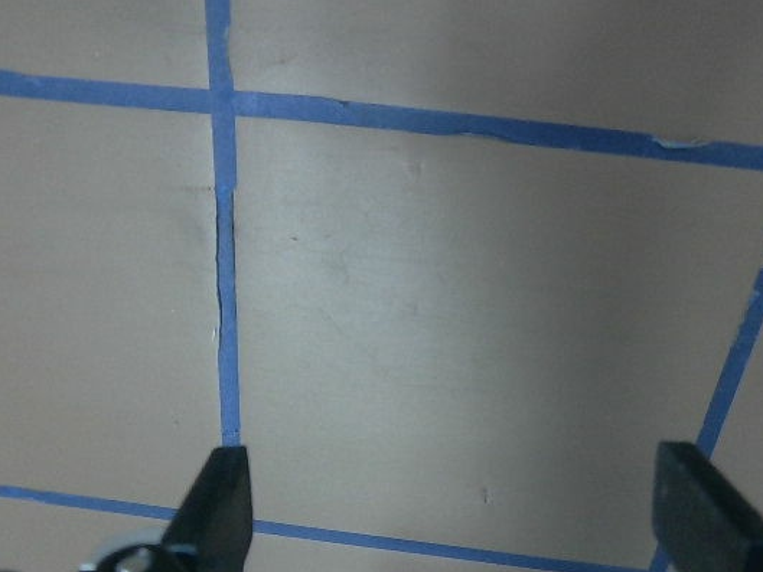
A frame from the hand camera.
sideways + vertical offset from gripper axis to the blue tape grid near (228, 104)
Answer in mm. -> Aligning the claw with the blue tape grid near (228, 104) in the gripper's frame takes 86 millimetres left and 91 millimetres up.
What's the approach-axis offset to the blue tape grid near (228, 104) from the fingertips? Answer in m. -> Along the tool axis, the blue tape grid near (228, 104) sits beyond the tool tip by 0.138 metres.
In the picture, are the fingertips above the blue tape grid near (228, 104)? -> No.
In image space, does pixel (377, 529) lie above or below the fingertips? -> In the image, pixel (377, 529) is below the fingertips.
